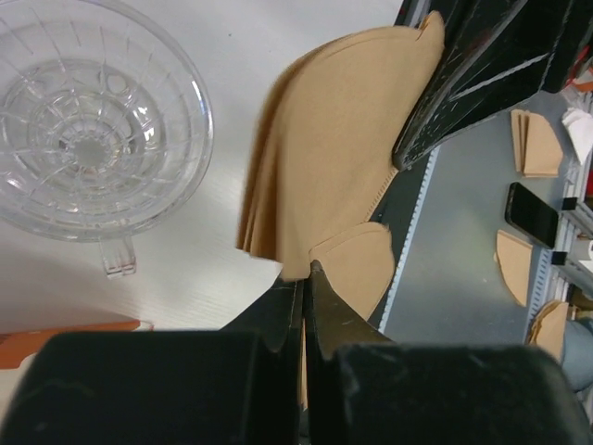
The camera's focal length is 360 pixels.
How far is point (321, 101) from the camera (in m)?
0.110
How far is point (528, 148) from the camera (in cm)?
67.7
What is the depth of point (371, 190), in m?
0.173
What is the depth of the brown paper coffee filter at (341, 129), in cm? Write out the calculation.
True size ≈ 8.5 cm
Opposite edges: (284, 277), (377, 39)
Size in pixels = √((377 − 284)² + (277 − 39)²) = 256 px
Depth = focal length × true size / size in pixels = 360 × 8.5 / 256 = 12.0 cm
